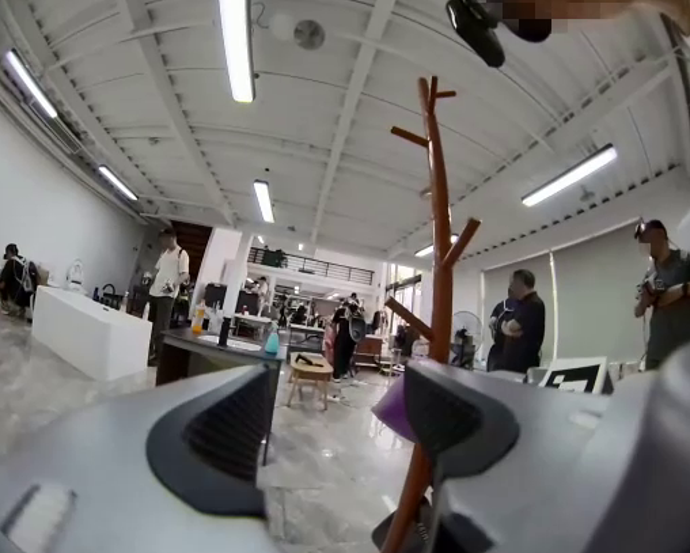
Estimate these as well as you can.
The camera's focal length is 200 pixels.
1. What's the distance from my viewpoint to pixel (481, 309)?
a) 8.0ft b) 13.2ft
b)
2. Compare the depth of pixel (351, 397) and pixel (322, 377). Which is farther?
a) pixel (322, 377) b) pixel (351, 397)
b)
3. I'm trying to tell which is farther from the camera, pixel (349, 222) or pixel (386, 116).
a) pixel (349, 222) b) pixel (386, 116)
a)
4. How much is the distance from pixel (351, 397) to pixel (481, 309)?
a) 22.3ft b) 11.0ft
b)
